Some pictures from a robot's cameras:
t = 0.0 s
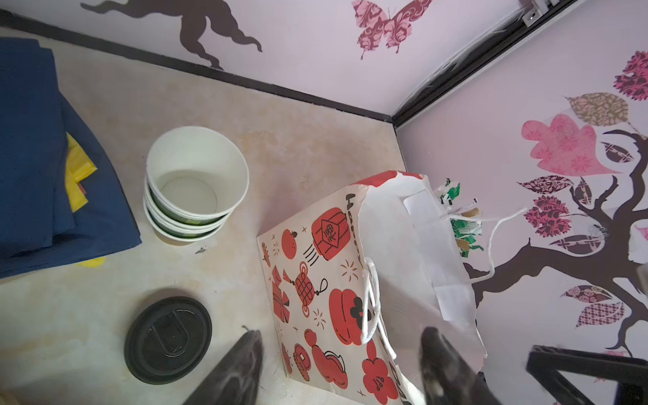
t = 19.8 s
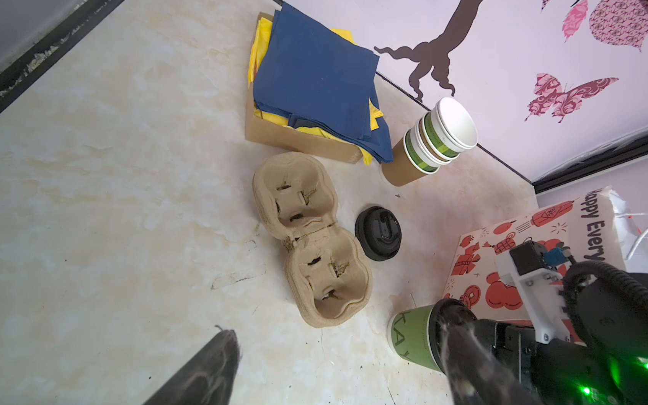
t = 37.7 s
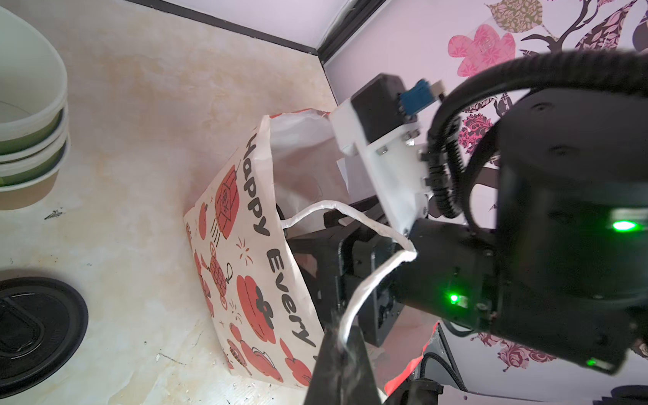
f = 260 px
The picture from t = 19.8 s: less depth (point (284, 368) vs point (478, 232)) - Point (284, 368).
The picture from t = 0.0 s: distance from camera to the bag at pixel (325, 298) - 29.4 centimetres.
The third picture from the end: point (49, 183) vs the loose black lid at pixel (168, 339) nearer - Point (49, 183).
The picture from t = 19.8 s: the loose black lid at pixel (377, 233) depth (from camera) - 42.6 centimetres.
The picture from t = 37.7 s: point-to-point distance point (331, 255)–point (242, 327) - 15.9 centimetres.
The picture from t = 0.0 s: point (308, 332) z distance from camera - 33.1 centimetres.
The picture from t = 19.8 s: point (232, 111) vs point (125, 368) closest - Point (125, 368).
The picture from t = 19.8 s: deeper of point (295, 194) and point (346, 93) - Point (346, 93).
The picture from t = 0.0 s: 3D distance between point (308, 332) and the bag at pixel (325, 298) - 6.7 centimetres.
